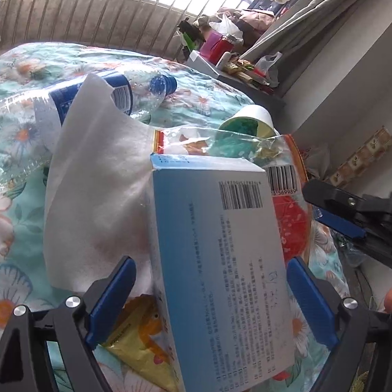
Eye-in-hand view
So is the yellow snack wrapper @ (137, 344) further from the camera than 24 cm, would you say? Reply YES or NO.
NO
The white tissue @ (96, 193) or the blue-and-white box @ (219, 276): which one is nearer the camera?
blue-and-white box
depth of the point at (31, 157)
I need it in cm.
14.4
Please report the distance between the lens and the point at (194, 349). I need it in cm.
8.5
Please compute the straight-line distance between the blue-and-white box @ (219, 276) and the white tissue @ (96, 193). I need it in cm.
9.4
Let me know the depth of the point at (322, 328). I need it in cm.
6.1
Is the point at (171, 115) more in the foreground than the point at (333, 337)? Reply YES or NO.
NO
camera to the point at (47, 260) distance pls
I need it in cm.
10.6
